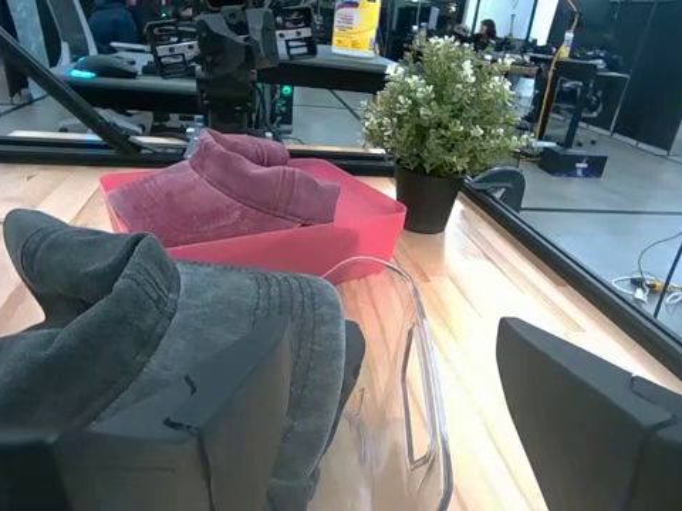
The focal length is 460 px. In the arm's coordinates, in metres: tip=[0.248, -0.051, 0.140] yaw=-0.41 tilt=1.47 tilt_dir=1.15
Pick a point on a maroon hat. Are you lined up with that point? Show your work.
Maroon hat: pixel (215, 198)
Spot straight below the gripper: below the image
Gap right in the image ≈ -0.124 m
Gap up in the image ≈ 0.283 m
Image right, in the arm's axes = (cos(yaw), sin(yaw)) = (cos(-0.41), sin(-0.41)) = (0.917, -0.399)
Image up, in the arm's axes = (-sin(yaw), cos(yaw)) = (0.399, 0.917)
Move = gap right * image right + gap up * image up = -0.124 * (0.917, -0.399) + 0.283 * (0.399, 0.917) = (-0.001, 0.309) m
Target = tip + move = (0.248, -0.051) + (-0.001, 0.309) = (0.247, 0.258) m
Distance to move = sqrt((-0.001)^2 + 0.309^2) = 0.309 m
Lined up (within 0.02 m)? 0.309 >= 0.02, so no
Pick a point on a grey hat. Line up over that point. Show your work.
Grey hat: pixel (147, 312)
Spot straight below the gripper: below the image
Gap right in the image ≈ -0.089 m
Gap up in the image ≈ 0.065 m
Image right, in the arm's axes = (cos(yaw), sin(yaw)) = (cos(-0.41), sin(-0.41)) = (0.917, -0.399)
Image up, in the arm's axes = (-sin(yaw), cos(yaw)) = (0.399, 0.917)
Move = gap right * image right + gap up * image up = -0.089 * (0.917, -0.399) + 0.065 * (0.399, 0.917) = (-0.056, 0.095) m
Target = tip + move = (0.248, -0.051) + (-0.056, 0.095) = (0.192, 0.044) m
Distance to move = sqrt((-0.056)^2 + 0.095^2) = 0.110 m
Lined up already (within 0.02 m)? 0.110 >= 0.02, so no
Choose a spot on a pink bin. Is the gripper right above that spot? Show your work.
Pink bin: pixel (300, 250)
Spot straight below the gripper: below the image
Gap right in the image ≈ -0.048 m
Gap up in the image ≈ 0.270 m
Image right, in the arm's axes = (cos(yaw), sin(yaw)) = (cos(-0.41), sin(-0.41)) = (0.917, -0.399)
Image up, in the arm's axes = (-sin(yaw), cos(yaw)) = (0.399, 0.917)
Move = gap right * image right + gap up * image up = -0.048 * (0.917, -0.399) + 0.270 * (0.399, 0.917) = (0.064, 0.267) m
Target = tip + move = (0.248, -0.051) + (0.064, 0.267) = (0.312, 0.216) m
Distance to move = sqrt(0.064^2 + 0.267^2) = 0.275 m
Lined up (within 0.02 m)? 0.275 >= 0.02, so no
